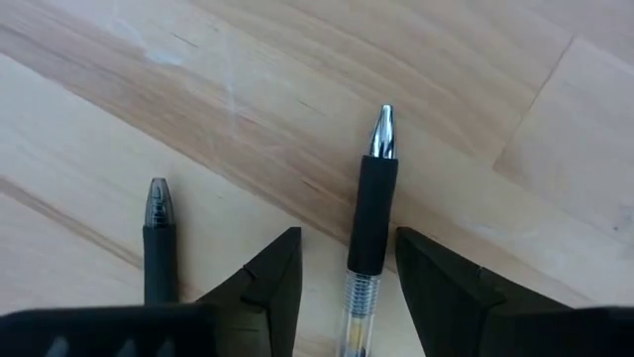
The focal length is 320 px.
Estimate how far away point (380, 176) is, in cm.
9.7
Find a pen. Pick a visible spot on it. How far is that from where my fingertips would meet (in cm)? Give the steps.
Where the fingertips would meet: pixel (349, 237), depth ≈ 11.0 cm
Pen: pixel (379, 163), depth ≈ 9.7 cm
Ahead = object depth - fingertip depth = 9.7 - 11.0 = -1.3 cm
Right of the fingertips ≈ 0.8 cm
Down from the fingertips ≈ -2.5 cm
Straight-line distance = sqrt(ahead^2 + right^2 + down^2) = sqrt((-1.3)^2 + 0.8^2 + (-2.5)^2) = 2.9 cm
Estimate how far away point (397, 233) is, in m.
0.10
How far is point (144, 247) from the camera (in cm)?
10.8
